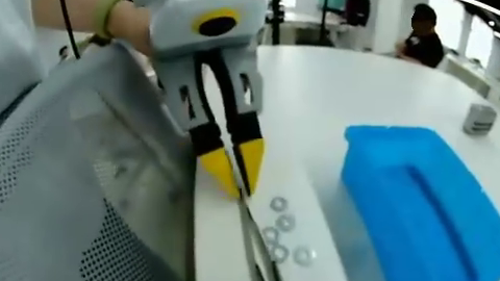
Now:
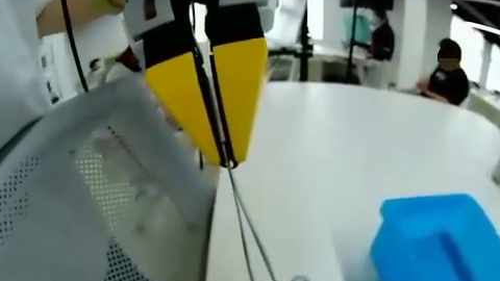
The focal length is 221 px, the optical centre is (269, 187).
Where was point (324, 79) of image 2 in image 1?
[297, 42]
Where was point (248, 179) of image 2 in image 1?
hidden
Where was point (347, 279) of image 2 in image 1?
[323, 205]
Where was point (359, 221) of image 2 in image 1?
[331, 155]
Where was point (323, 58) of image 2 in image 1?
[295, 25]
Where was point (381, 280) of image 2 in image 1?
[355, 202]
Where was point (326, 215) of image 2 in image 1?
[300, 151]
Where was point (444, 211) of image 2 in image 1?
[409, 143]
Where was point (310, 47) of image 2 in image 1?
[282, 13]
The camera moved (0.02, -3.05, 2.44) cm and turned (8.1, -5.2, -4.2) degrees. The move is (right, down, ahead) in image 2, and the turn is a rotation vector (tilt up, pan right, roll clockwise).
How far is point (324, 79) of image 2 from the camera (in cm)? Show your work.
In image 1: (297, 42)
Lens distortion: too large to triangulate
Depth by eye ~ 231.0 cm
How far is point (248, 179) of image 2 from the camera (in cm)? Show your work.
In image 1: hidden, so can't triangulate
Depth by eye ~ 25.8 cm
